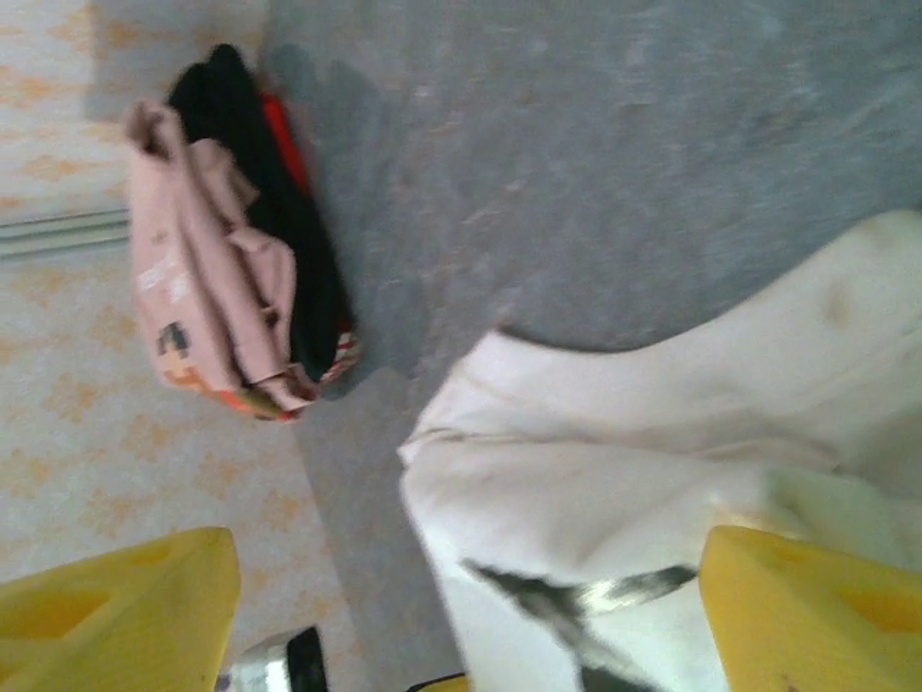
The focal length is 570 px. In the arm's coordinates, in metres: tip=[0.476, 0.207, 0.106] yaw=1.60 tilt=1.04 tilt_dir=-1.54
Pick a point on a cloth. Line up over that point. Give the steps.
Cloth: pixel (562, 467)
Spot straight below the gripper: (776, 412)
Error right in the picture ≈ -0.050 m
Error up in the picture ≈ -0.043 m
Picture right, in the arm's axes = (cos(yaw), sin(yaw)) = (cos(1.60), sin(1.60)) = (-0.029, 1.000)
Picture up, in the arm's axes = (-sin(yaw), cos(yaw)) = (-1.000, -0.029)
Move = error right × picture right + error up × picture up = -0.050 × (-0.029, 1.000) + (-0.043) × (-1.000, -0.029) = (0.044, -0.049) m
New position = tip + move = (0.476, 0.207) + (0.044, -0.049) = (0.520, 0.158) m
Distance to move = √(0.044² + (-0.049)²) = 0.066 m
Lined up already (within 0.02 m)? 0.066 ≥ 0.02, so no
